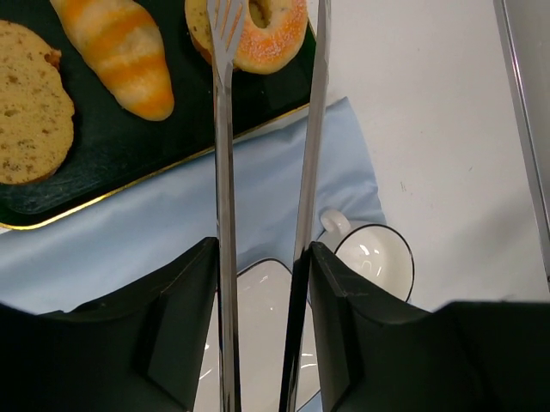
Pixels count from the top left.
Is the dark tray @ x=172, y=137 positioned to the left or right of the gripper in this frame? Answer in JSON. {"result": "left"}
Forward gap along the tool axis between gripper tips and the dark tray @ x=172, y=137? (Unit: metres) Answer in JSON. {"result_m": 0.155}
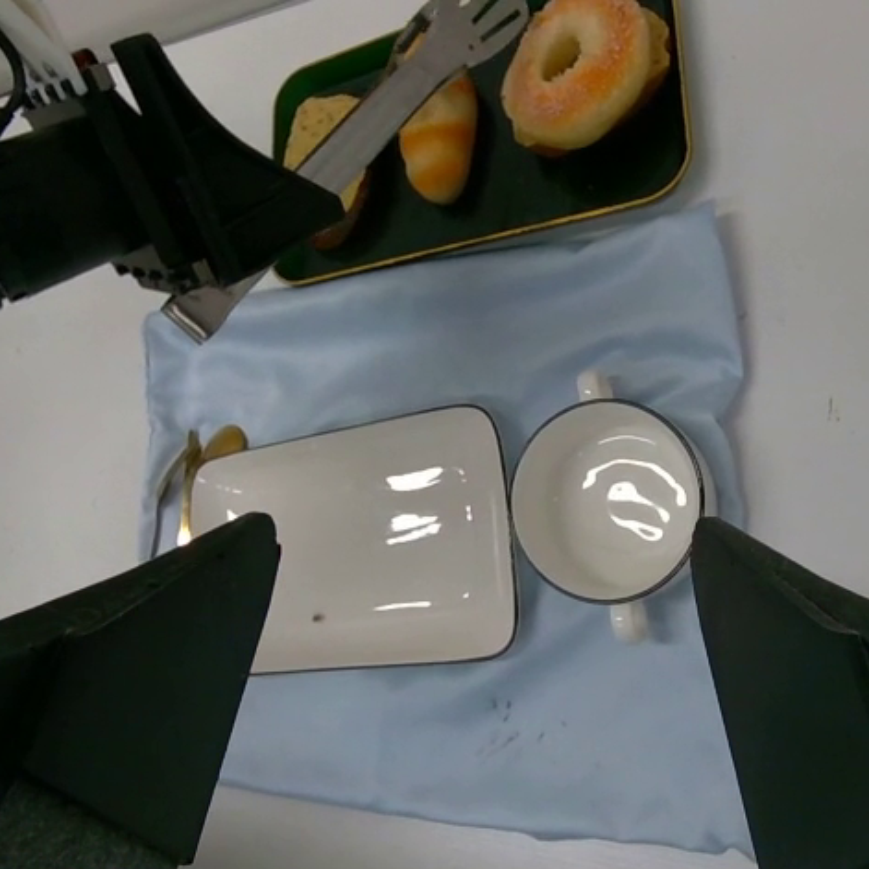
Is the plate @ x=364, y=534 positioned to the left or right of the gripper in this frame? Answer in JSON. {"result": "left"}
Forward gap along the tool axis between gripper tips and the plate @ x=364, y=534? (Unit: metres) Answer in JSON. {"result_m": 0.176}
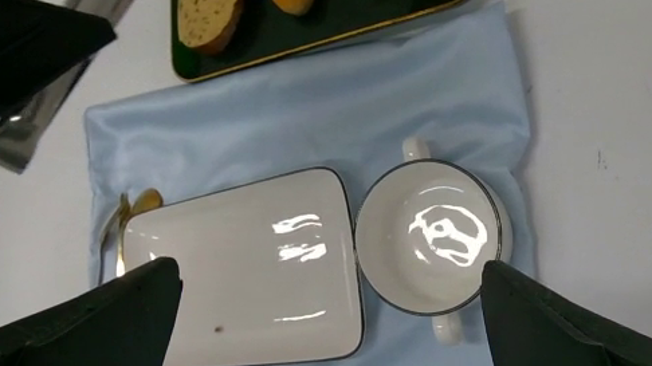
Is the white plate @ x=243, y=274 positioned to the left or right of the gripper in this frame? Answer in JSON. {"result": "left"}
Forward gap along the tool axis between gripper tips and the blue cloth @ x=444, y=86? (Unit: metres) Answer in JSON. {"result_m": 0.245}
